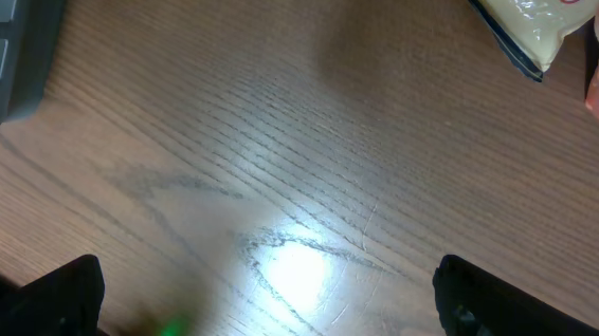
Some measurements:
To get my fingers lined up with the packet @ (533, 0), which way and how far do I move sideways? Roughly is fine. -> Just about 10cm right.
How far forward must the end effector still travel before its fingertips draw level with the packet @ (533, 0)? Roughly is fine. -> 7cm ahead.
